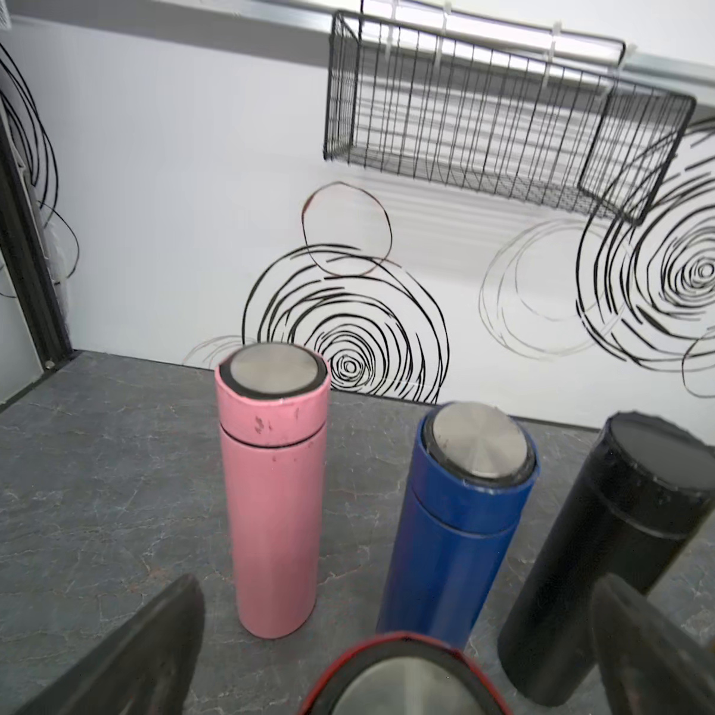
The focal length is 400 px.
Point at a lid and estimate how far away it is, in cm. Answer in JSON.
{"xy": [270, 370], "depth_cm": 22.7}
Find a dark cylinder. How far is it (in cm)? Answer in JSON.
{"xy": [647, 490], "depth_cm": 20.4}
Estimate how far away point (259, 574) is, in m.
0.28
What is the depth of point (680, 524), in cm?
20.6
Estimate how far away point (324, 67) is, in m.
0.45
